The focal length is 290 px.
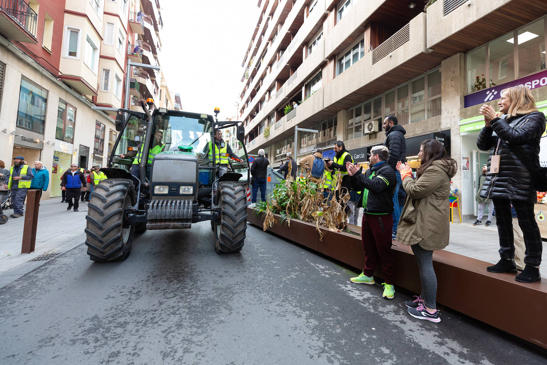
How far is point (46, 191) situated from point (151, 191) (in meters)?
14.6

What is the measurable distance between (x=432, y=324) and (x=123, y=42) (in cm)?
2807

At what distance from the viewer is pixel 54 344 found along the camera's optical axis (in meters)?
2.17

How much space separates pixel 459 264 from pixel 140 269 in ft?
12.5

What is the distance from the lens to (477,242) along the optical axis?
6.27 meters

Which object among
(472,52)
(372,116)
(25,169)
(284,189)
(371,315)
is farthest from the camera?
(372,116)

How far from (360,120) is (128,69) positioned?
42.4 feet

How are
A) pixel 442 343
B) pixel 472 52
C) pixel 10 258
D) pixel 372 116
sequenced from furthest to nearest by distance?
pixel 372 116 > pixel 472 52 > pixel 10 258 > pixel 442 343

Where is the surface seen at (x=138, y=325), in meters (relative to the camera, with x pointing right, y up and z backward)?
(-1.15, -1.21, -2.48)

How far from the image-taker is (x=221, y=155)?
230 inches

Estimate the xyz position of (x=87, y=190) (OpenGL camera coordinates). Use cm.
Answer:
(-893, -37, -1408)

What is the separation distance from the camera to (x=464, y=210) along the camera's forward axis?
10320mm

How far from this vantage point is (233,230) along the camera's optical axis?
4.34 m

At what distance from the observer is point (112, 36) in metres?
21.3

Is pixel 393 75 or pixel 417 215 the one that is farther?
pixel 393 75

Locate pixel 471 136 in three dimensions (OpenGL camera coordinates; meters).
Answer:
(7.08, 1.65, -10.49)

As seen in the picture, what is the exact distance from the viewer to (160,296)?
123 inches

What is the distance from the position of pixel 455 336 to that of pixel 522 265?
1367 millimetres

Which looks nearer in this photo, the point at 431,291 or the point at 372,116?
the point at 431,291

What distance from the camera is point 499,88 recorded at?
9586mm

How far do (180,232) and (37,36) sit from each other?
42.6ft

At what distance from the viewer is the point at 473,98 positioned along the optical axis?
10359 millimetres

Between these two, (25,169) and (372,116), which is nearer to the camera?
(25,169)
